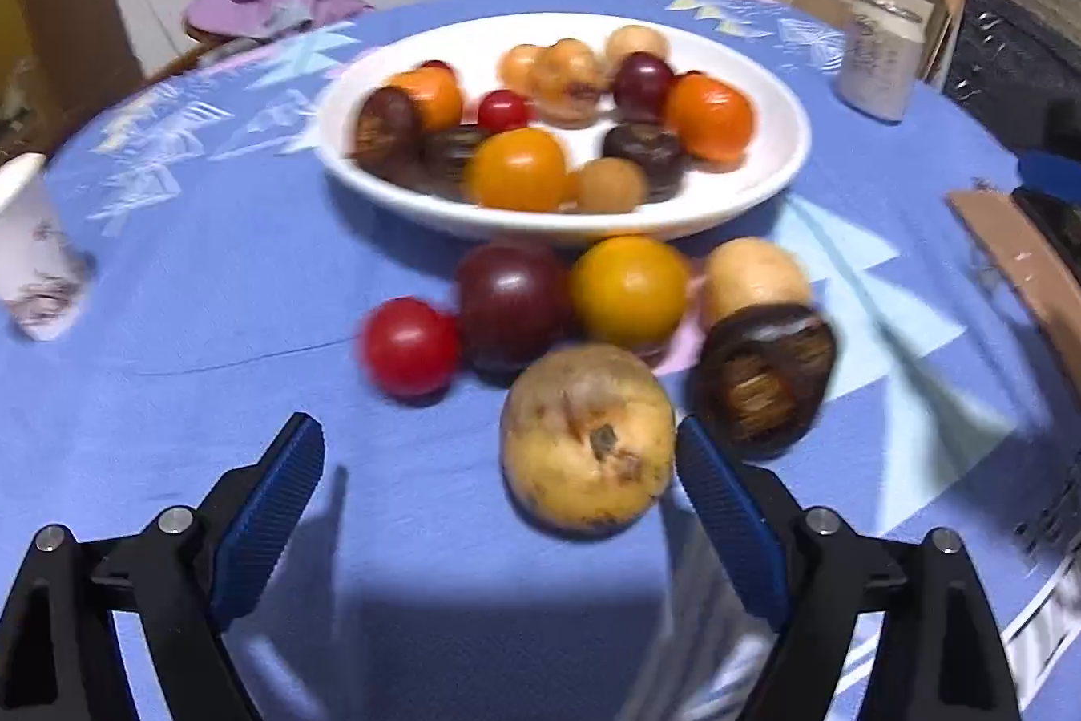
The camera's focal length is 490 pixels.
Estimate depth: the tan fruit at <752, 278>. Around 0.141 m.
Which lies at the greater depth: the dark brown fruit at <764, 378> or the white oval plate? The white oval plate is farther.
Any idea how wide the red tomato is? I'd say 0.032 m.
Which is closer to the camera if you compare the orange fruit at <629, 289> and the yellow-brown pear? The yellow-brown pear is closest.
